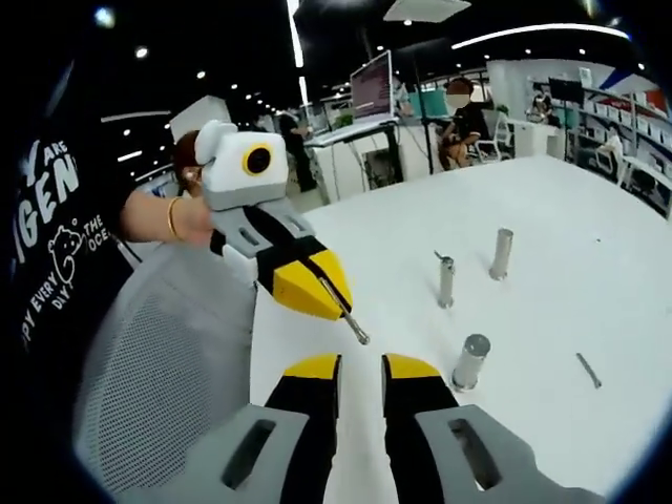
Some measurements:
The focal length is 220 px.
How far into the scene is pixel x=364, y=368, counting from the camera? In centimetres, please. Digits only.
19.4
From the cotter pin at x=347, y=314, how far is pixel x=494, y=317? In centimetres, please. Digits only.
17.1
how far away is the cotter pin at x=347, y=314 from the camera in this shot
In centimetres, please. Digits only.
12.9
How far away does pixel x=203, y=203 sit from the point where this was shot? In centimetres, please. Digits only.
17.1
Would you say pixel x=519, y=391 is behind pixel x=494, y=317, depth-wise, from the camera's view?
No.
Give the depth of pixel x=257, y=173 relative to the camera. In centimetres, please. Digits only.
16.3
Say the depth of pixel x=261, y=137. In centimetres, please. Digits only.
14.9
what depth is pixel x=518, y=361 at
In centimetres, please. Digits only.
14.6
